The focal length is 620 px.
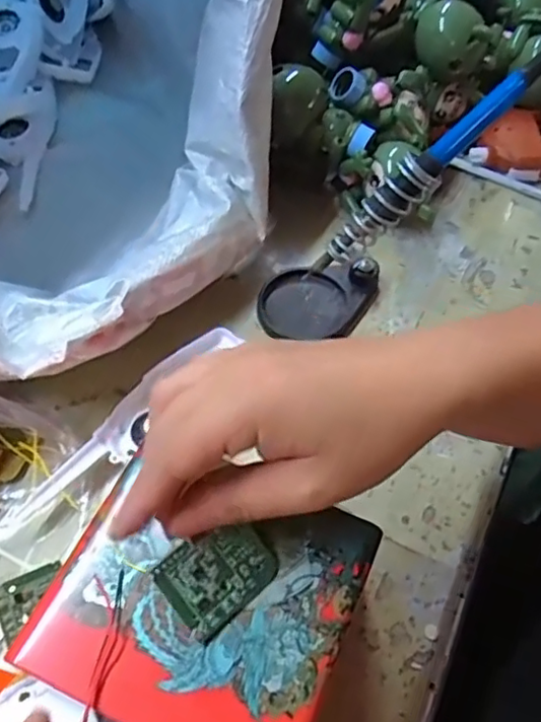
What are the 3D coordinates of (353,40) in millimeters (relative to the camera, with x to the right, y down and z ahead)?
(66, -255, 480)

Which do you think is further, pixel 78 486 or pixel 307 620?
pixel 78 486

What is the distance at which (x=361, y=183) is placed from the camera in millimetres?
475

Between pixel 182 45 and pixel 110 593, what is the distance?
43.9 centimetres

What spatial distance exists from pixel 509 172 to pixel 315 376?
0.39 meters

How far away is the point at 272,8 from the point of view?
377 millimetres

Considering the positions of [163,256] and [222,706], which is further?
[163,256]

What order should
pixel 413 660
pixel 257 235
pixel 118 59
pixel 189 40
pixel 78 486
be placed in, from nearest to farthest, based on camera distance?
pixel 413 660, pixel 78 486, pixel 257 235, pixel 189 40, pixel 118 59

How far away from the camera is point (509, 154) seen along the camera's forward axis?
509 millimetres

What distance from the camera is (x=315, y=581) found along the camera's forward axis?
0.26 metres

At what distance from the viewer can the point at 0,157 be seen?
516mm

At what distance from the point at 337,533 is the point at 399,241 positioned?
287 millimetres

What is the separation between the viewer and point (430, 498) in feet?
1.21

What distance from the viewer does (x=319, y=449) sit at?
21.5cm

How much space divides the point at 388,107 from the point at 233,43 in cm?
14.9

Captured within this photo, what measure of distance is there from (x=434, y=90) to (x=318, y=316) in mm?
242

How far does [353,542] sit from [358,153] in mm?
299

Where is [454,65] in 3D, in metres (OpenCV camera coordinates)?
(0.147, -0.237, 0.479)

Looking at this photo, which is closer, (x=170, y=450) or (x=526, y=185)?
(x=170, y=450)

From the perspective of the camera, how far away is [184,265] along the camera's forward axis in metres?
0.39

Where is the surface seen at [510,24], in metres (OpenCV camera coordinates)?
(0.211, -0.296, 0.522)

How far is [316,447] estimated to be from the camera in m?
0.21

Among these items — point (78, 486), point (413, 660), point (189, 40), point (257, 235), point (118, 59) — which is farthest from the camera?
point (118, 59)
